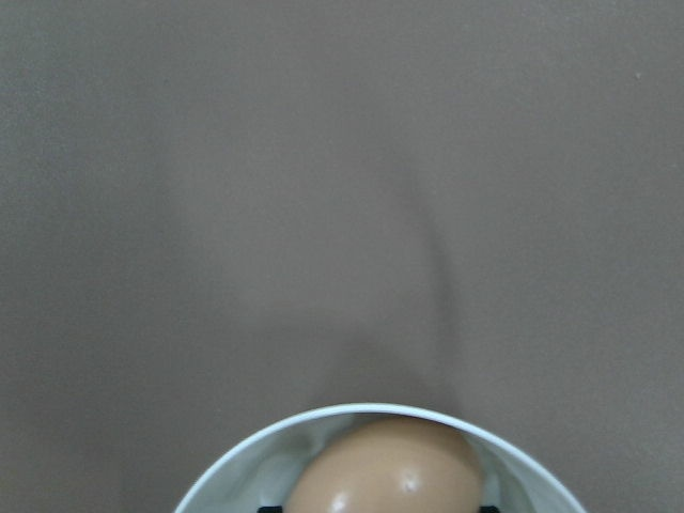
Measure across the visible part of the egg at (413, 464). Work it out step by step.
Actual size ~ 5.0 cm
Endpoints: (309, 464), (479, 464)
Size in pixels = 479 - 309 = 170 px
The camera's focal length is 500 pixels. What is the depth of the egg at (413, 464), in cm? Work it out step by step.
Depth = focal length * actual size / size in pixels = 500 * 5.0 / 170 = 14.7 cm
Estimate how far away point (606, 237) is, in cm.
16.3
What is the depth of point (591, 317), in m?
0.162
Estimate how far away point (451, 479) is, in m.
0.137
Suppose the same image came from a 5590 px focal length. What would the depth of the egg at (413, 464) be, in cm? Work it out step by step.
Depth = focal length * actual size / size in pixels = 5590 * 5.0 / 170 = 164.4 cm
